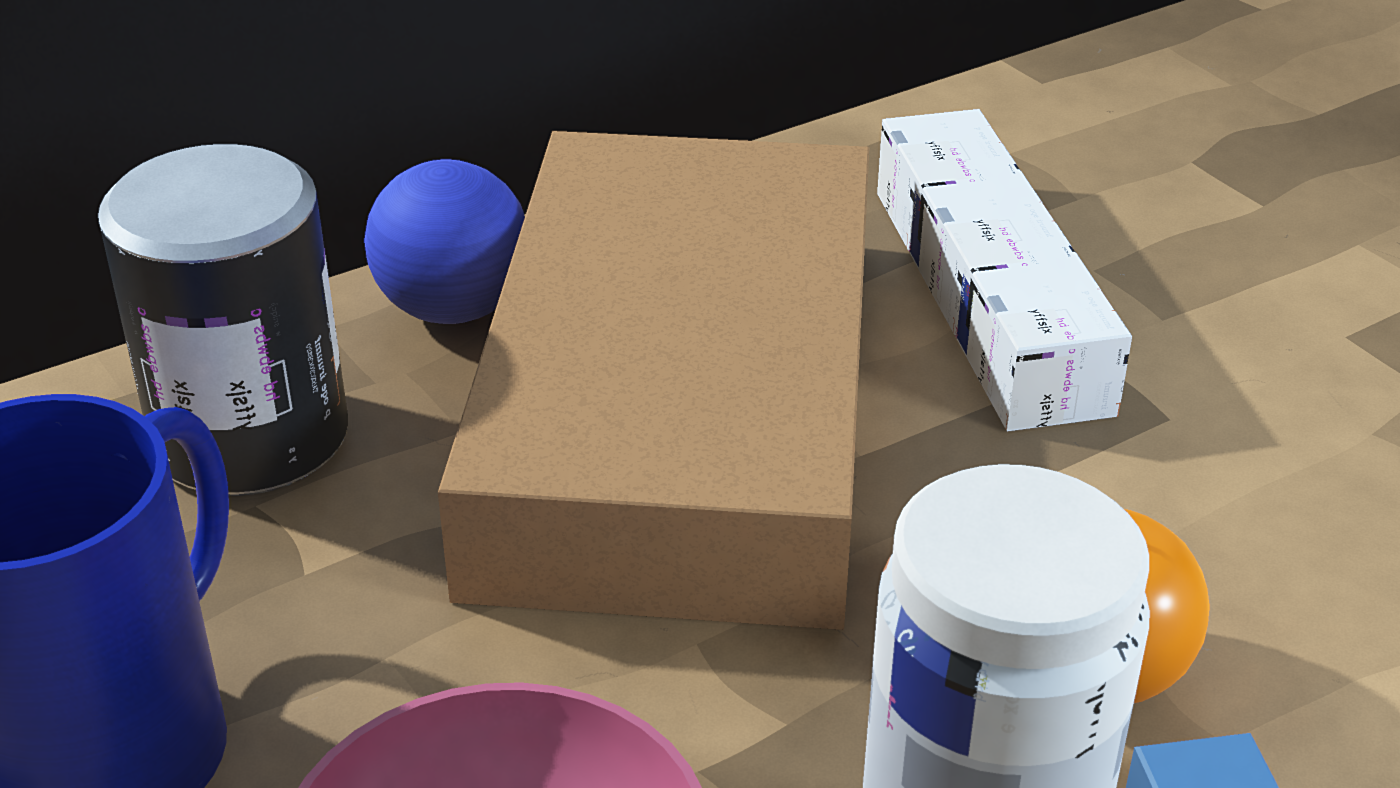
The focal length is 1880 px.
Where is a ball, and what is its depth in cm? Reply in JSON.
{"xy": [443, 240], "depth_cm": 73.5}
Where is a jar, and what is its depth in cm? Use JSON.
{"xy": [1007, 635], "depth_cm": 43.7}
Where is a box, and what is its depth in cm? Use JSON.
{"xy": [669, 387], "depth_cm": 66.1}
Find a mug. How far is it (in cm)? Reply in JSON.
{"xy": [106, 598], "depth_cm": 51.6}
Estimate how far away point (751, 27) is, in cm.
126.9
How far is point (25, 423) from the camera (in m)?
0.558
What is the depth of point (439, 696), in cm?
57.0
